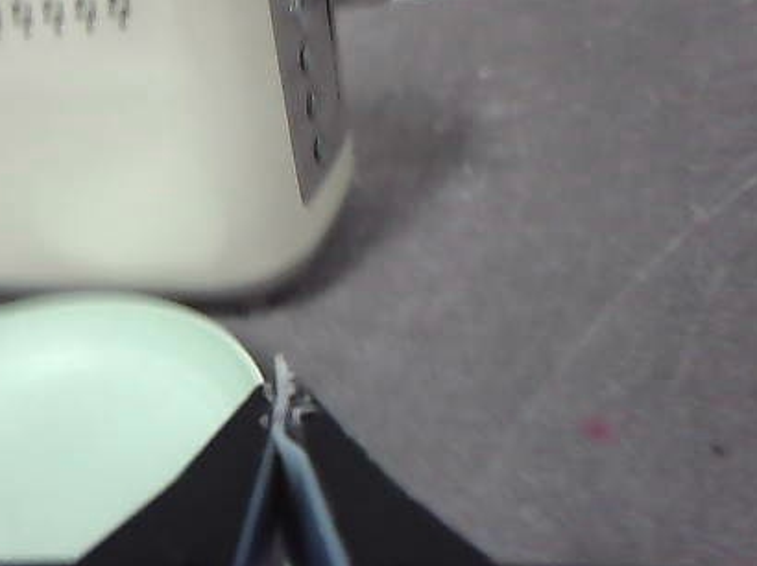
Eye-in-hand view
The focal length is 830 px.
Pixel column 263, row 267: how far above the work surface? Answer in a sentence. Relative to the work surface, the height of pixel column 263, row 267 is 3 centimetres.
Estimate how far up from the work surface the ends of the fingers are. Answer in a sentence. To bring its tips level with the work surface, the hand must descend 13 centimetres.
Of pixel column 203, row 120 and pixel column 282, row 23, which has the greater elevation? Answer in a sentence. The one that's higher is pixel column 282, row 23.
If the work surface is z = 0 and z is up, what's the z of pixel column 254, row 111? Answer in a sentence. Relative to the work surface, the height of pixel column 254, row 111 is 10 centimetres.
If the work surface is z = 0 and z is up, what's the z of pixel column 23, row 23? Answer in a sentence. Measured up from the work surface, pixel column 23, row 23 is at 15 centimetres.
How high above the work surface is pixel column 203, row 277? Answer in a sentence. Pixel column 203, row 277 is 3 centimetres above the work surface.
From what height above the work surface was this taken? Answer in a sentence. The lens's height over the work surface is 22 centimetres.
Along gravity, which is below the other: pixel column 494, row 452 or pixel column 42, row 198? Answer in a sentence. Of pixel column 494, row 452 and pixel column 42, row 198, pixel column 494, row 452 is lower.
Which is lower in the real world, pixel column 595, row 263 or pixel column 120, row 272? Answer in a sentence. Of pixel column 595, row 263 and pixel column 120, row 272, pixel column 595, row 263 is lower.
